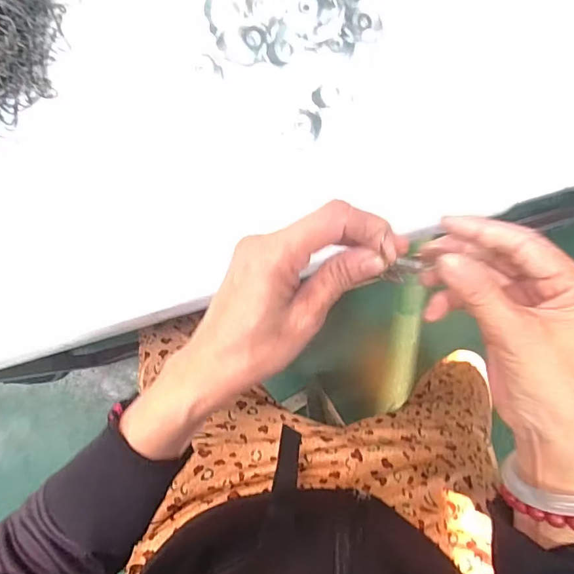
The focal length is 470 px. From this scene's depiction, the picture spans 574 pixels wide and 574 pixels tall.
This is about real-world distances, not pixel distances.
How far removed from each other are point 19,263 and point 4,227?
0.038 metres

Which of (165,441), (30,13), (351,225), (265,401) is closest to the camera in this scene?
(351,225)

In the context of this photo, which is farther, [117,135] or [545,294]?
[117,135]

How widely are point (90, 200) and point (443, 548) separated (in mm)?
432

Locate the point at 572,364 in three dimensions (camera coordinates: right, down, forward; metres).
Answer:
(0.139, 0.039, 0.240)

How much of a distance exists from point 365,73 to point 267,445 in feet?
1.180

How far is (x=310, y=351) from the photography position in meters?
1.197

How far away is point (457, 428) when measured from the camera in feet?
1.817

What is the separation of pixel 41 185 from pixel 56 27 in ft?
0.475

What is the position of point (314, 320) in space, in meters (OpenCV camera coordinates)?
(0.013, 0.017, 0.239)

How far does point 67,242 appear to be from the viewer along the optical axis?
424 mm

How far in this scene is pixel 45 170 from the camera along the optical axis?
0.420 m

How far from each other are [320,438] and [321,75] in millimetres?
352

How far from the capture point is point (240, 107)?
1.379 feet

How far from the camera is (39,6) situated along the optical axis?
41.6 cm

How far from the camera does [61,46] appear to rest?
424 mm

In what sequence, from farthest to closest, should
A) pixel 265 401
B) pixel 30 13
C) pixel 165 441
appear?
pixel 265 401
pixel 30 13
pixel 165 441

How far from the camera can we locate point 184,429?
251 mm

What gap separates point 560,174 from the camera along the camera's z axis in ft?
1.377

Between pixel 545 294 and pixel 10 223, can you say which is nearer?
pixel 545 294

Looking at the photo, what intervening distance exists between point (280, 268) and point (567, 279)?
147 mm

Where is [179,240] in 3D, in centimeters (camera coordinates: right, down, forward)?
(-10.1, -4.3, 43.2)

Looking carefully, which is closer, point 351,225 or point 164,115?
point 351,225
